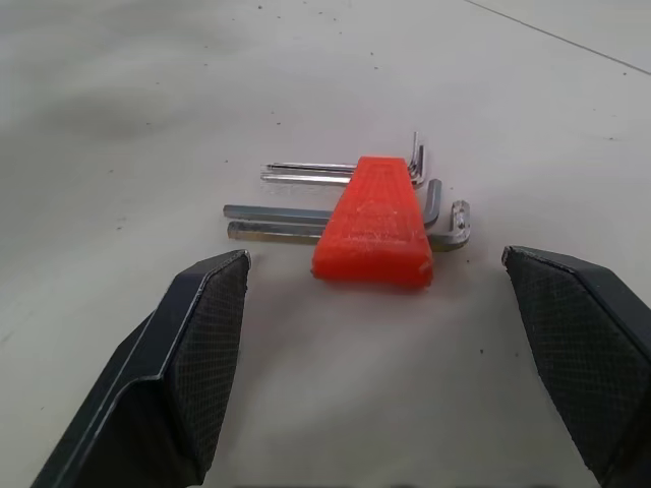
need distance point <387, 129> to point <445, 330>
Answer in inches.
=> ~3.1 inches
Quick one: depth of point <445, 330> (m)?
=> Somewhere near 0.094 metres.
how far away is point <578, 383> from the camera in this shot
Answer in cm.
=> It's 7.0 centimetres away.
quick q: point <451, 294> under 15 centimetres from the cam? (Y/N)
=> Y
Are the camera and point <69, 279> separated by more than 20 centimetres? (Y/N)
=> N
